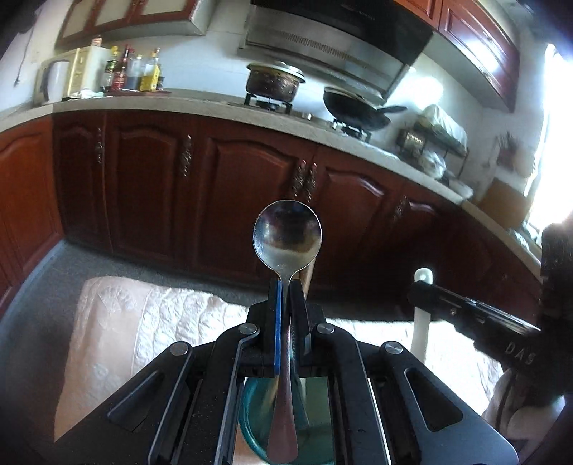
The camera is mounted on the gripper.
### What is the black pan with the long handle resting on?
A stove burner on the counter.

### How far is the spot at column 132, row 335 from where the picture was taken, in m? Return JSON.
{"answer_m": 0.201}

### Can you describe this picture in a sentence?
A black robotic gripper holds a metal spoon upright above a teal container on a white textured cloth, in a kitchen with dark reddish-brown wooden cabinets.

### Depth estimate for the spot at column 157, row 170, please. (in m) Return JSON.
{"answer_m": 0.673}

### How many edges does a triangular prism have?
A triangular prism has nine edges.

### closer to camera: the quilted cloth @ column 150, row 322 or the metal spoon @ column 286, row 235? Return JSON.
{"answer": "metal spoon"}

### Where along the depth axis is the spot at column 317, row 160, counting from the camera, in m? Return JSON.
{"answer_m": 0.706}

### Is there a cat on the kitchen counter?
No, there isn't.

